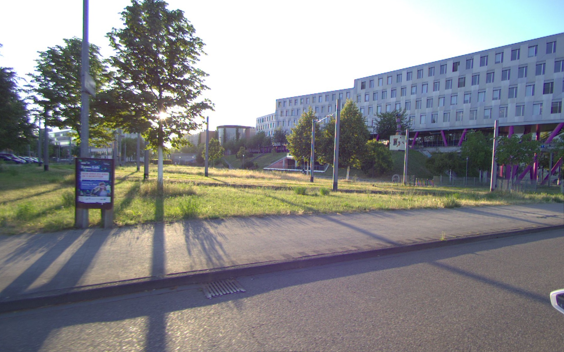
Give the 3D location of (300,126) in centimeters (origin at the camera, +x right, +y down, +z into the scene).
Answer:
(265, -697, 4198)

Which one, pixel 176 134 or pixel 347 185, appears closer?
pixel 176 134

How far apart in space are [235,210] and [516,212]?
11.7 m

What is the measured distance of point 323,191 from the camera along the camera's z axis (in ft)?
53.9

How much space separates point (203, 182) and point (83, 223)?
15.9 metres

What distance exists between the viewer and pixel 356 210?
1003 centimetres

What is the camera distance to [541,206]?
562 inches

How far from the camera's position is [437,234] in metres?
6.87

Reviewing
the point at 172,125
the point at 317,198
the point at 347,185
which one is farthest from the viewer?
the point at 347,185

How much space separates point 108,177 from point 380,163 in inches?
1815

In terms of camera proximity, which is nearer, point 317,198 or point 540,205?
point 317,198

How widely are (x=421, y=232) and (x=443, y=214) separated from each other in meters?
3.77

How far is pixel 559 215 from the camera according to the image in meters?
11.8

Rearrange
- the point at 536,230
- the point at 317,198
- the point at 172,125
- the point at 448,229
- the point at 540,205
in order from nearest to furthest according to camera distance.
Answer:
the point at 448,229
the point at 536,230
the point at 172,125
the point at 317,198
the point at 540,205

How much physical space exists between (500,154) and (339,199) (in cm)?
1469

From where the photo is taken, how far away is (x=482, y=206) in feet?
43.3

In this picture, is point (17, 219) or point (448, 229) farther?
point (448, 229)

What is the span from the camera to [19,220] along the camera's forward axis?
6.30 m

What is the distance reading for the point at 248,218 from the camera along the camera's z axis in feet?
25.6

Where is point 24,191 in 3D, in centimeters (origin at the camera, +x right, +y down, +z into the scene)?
(-1062, 60, 1204)

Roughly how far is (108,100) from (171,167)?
30.8 metres

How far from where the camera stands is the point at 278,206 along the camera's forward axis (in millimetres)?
9912

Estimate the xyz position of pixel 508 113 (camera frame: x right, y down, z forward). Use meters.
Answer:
(47.04, -12.51, 59.85)
